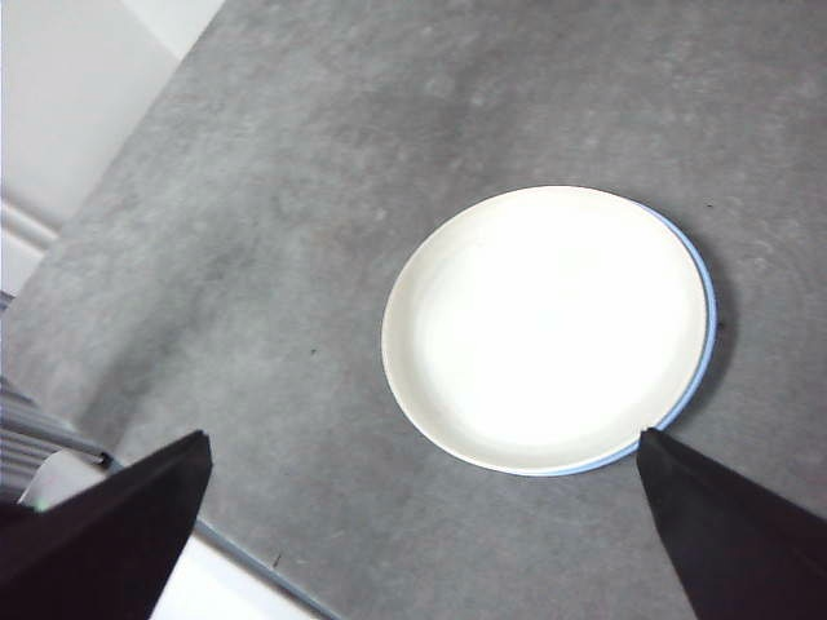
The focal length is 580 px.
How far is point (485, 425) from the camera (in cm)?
38.0
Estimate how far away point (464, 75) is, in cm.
55.5
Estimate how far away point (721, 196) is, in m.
0.389
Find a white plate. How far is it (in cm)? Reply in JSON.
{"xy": [549, 322], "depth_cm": 39.5}
